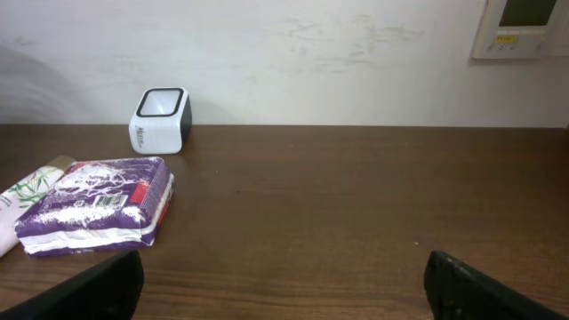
At what distance from the camera does point (89, 139) appear? Answer in a sentence. In camera coordinates, point (89, 139) has a depth of 58.4 cm.
I'd like the distance from the camera to point (469, 244). Answer in a sentence. The depth of point (469, 244) is 32.5 cm.
Roughly how much farther back than point (38, 244) is point (107, 78)? Answer in a sentence. In this image, point (107, 78) is behind point (38, 244) by roughly 29.6 cm.
Could you tell me how far apart point (107, 78) and point (422, 225) really are? Answer in a sentence. Taking depth into account, point (107, 78) and point (422, 225) are 64.3 cm apart.
From where the camera is, is point (422, 225) the more distant one compared to point (463, 178)? Write 1 for yes and 0 for no. 0
